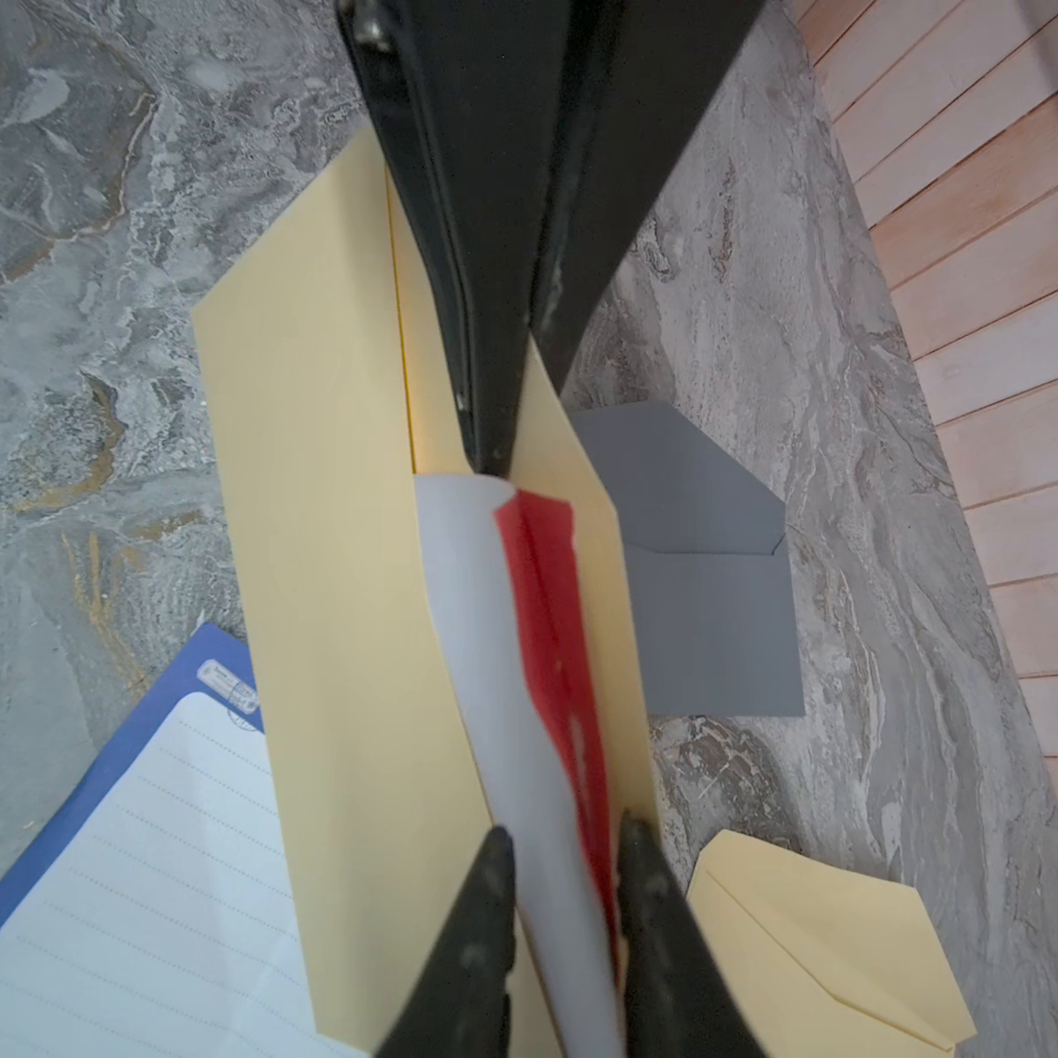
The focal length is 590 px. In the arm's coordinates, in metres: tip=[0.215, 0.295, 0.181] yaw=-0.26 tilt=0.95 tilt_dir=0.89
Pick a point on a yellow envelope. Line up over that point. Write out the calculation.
Yellow envelope: pixel (823, 938)
Spot straight below the gripper: (578, 859)
Gap right in the picture ≈ 0.258 m
Gap up in the picture ≈ -0.068 m
Picture right, in the arm's axes = (cos(yaw), sin(yaw)) = (cos(-0.26), sin(-0.26)) = (0.966, -0.257)
Picture up, in the arm's axes = (-sin(yaw), cos(yaw)) = (0.257, 0.966)
Move = gap right × picture right + gap up × picture up = 0.258 × (0.966, -0.257) + (-0.068) × (0.257, 0.966) = (0.232, -0.132) m
New position = tip + move = (0.215, 0.295) + (0.232, -0.132) = (0.447, 0.163) m
Distance to move = √(0.232² + (-0.132)²) = 0.267 m
Already lined up (within 0.02 m)? 0.267 ≥ 0.02, so no
